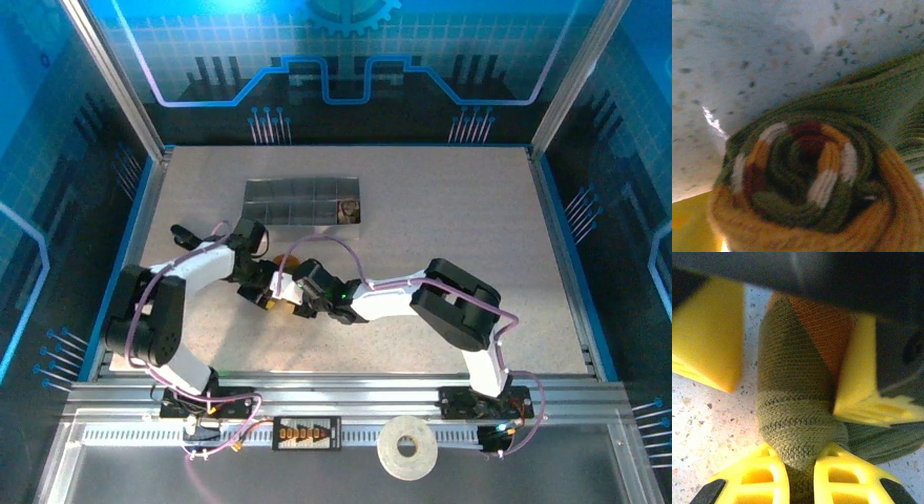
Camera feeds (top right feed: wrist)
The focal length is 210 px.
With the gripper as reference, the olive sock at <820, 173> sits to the right.
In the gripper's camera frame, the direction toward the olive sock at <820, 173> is up.
